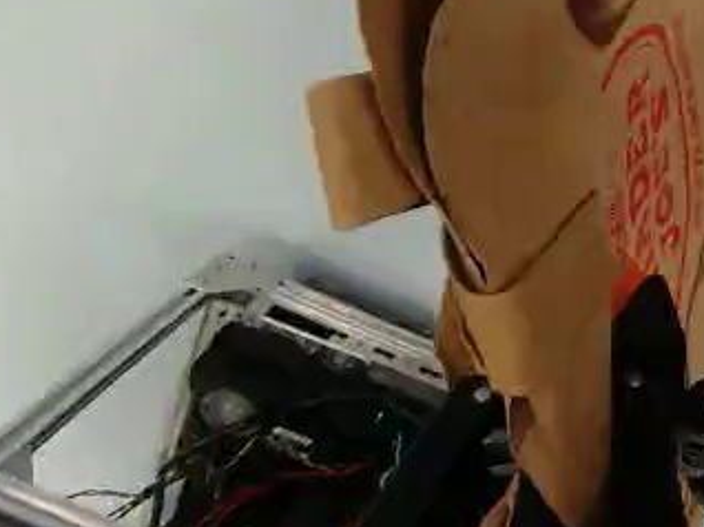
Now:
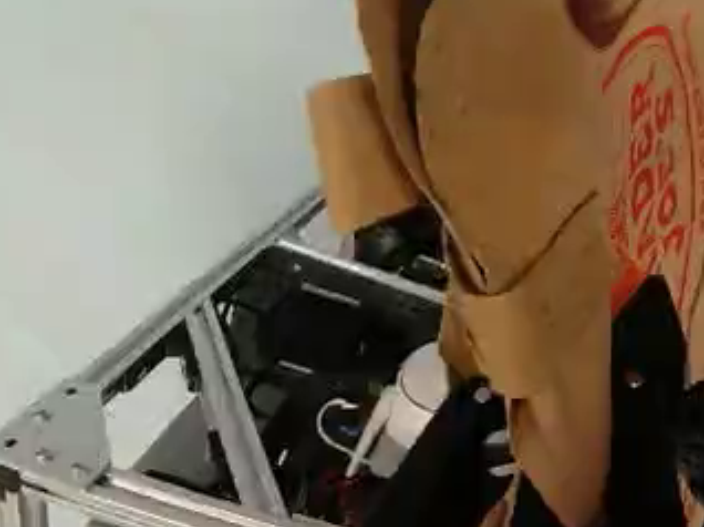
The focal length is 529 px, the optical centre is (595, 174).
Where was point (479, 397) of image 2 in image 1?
on the gripper
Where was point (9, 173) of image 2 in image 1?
out of view
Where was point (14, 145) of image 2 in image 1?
out of view
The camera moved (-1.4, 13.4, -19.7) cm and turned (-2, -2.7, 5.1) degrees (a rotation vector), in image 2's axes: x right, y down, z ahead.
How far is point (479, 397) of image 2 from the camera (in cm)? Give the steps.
Match in image 1: it moves with the camera, so can't triangulate
Depth by eye ≈ 12.5 cm
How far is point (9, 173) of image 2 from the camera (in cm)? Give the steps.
Match in image 1: out of view, so can't triangulate
Depth by eye ≈ 83.1 cm
